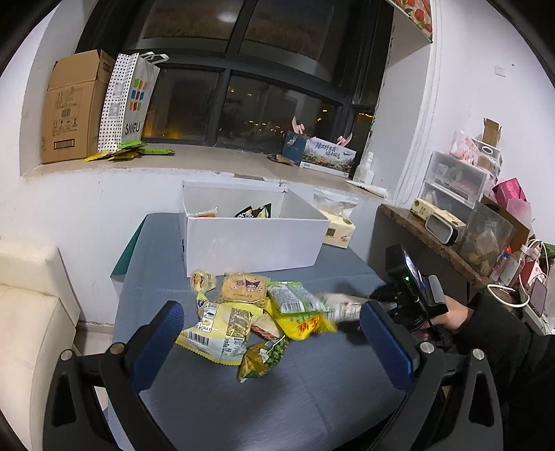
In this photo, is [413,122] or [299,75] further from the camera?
[299,75]

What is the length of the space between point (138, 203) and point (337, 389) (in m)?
0.61

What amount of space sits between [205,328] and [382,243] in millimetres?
950

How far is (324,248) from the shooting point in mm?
572

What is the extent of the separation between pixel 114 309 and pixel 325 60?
1638mm

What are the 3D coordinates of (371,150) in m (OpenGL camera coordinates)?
(0.486, 0.445, -0.916)

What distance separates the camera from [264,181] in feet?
1.97

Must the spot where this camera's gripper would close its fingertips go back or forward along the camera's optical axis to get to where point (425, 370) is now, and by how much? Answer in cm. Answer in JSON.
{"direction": "back", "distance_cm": 7.9}

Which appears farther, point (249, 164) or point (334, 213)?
point (249, 164)

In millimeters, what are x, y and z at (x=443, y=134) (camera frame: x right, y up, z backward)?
(786, 490, -664)

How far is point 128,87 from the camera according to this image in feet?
1.54

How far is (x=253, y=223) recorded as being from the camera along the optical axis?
35.0 cm

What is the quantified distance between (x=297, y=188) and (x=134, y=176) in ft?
1.58

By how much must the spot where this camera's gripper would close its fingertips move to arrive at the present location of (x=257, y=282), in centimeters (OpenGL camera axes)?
(-2.8, -3.7, -23.0)

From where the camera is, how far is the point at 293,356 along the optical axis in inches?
10.63

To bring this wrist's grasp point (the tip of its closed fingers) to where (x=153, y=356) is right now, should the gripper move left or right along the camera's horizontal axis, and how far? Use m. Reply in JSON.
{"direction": "left", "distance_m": 0.052}

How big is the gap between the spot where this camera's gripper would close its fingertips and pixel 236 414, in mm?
174

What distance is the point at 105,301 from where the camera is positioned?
0.61 meters

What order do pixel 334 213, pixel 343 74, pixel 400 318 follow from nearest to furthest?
pixel 400 318, pixel 334 213, pixel 343 74

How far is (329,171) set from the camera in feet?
3.26

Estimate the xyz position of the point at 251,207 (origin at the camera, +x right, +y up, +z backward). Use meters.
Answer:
(-0.059, 0.087, -0.556)

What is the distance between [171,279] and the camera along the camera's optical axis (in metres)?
0.34

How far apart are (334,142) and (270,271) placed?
104.3cm

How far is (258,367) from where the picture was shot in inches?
8.59

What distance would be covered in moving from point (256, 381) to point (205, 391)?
65mm

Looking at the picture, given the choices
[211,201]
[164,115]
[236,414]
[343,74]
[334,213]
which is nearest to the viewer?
[236,414]

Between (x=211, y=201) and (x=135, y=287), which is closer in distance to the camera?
(x=135, y=287)
